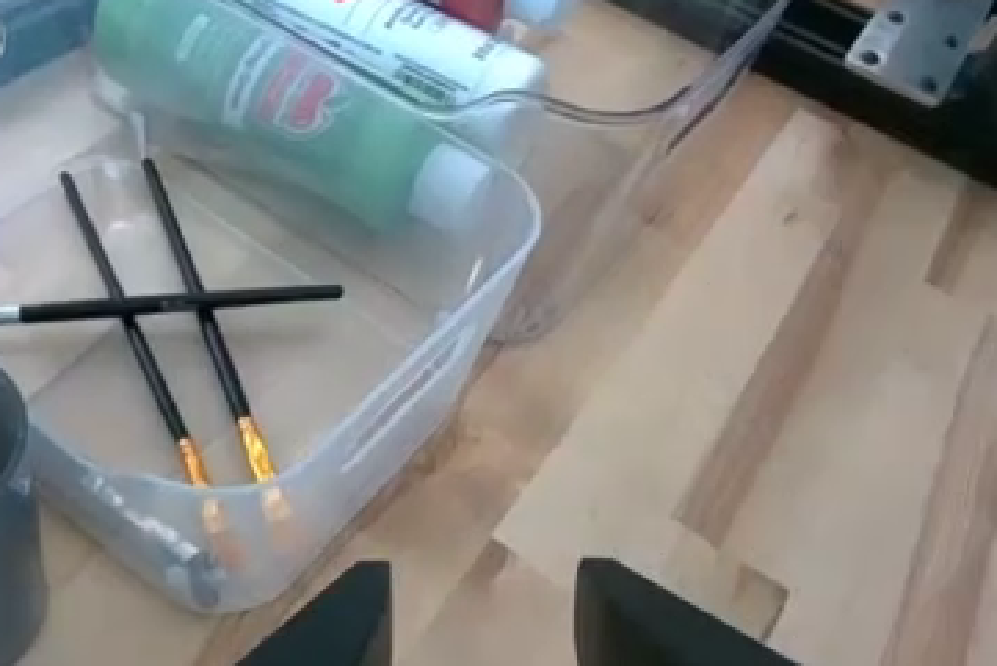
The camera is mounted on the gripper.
Suppose a grasp at the current spot misses the green tube at column 266, row 98. Seen from the camera, which side of the green tube at column 266, row 98 did the empty grasp land on, right or left?
right
If horizontal pixel positions are counted from the image's right edge, is the green tube at column 266, row 98's value larger or smaller than the gripper's?
larger
